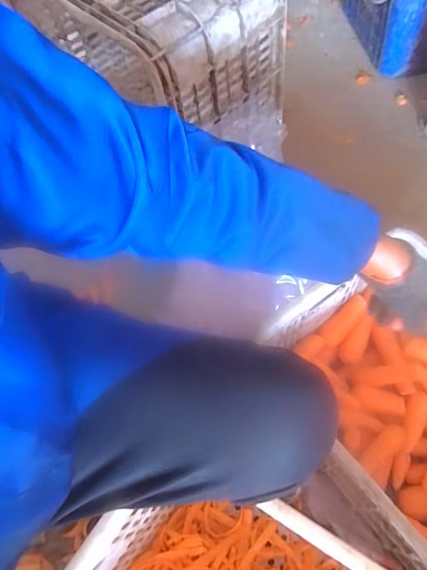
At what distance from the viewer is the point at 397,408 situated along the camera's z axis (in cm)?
68.7

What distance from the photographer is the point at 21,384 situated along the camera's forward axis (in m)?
0.223

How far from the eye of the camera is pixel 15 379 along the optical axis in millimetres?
218

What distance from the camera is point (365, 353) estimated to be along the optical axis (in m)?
0.752

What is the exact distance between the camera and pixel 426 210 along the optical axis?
3.375 ft

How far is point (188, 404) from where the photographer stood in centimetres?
34.8

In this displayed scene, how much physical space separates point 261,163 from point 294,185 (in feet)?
0.121

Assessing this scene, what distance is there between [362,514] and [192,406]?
1.540ft

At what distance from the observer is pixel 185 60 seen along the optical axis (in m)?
0.594

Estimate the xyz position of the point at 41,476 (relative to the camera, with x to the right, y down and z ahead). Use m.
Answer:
(-0.103, 0.124, 0.266)

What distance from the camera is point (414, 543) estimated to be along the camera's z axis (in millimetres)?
430

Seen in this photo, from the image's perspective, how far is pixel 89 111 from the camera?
29.1 cm

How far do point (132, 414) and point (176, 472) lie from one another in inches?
2.47

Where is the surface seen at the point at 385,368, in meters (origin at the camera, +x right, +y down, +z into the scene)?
(0.339, 0.169, 0.712)

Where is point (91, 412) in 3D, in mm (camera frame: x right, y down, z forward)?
(-98, 116, 365)
